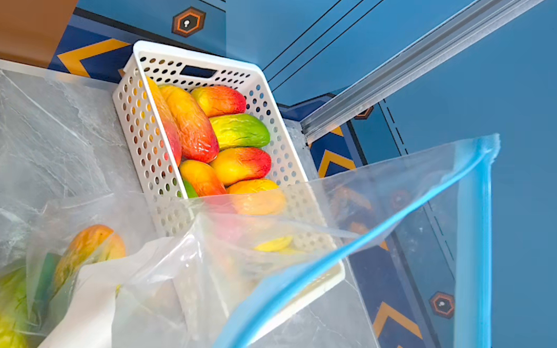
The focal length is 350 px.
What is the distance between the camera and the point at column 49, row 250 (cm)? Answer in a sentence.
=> From the viewpoint of this photo, the point at column 49, row 250 is 29.7 centimetres away.
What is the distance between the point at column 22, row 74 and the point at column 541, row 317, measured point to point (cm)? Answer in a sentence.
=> From the point at column 22, row 74 to the point at column 541, row 317 it is 80.9 centimetres.
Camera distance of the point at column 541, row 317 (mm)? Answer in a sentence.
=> From where the picture was taken, the point at column 541, row 317 is about 639 millimetres away.
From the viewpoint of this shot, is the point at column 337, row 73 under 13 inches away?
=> No
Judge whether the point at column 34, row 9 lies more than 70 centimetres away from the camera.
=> No
